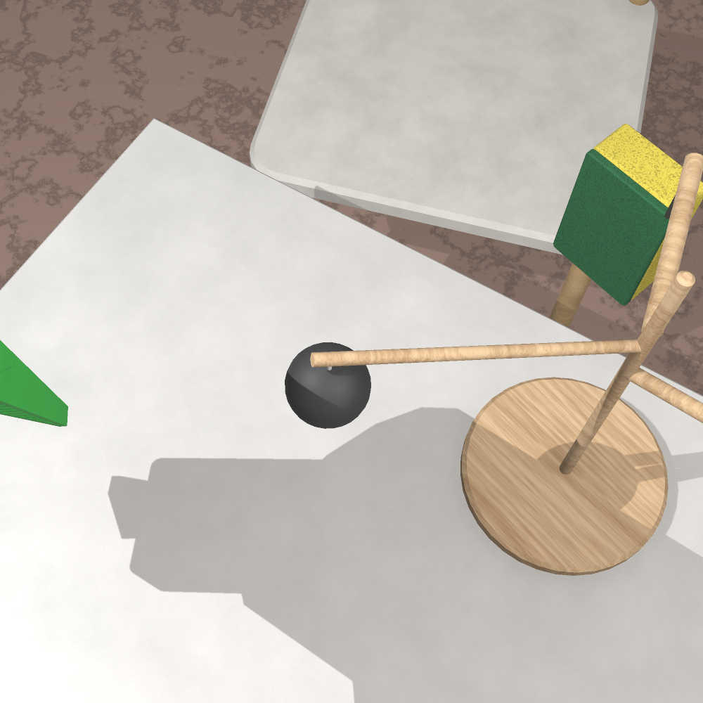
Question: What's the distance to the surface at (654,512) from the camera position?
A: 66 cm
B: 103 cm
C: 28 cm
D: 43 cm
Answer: A: 66 cm

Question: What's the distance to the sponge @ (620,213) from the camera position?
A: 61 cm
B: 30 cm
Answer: A: 61 cm

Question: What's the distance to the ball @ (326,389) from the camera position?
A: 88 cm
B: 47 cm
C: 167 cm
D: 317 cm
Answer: B: 47 cm

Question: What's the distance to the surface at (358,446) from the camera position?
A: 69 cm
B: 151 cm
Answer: A: 69 cm

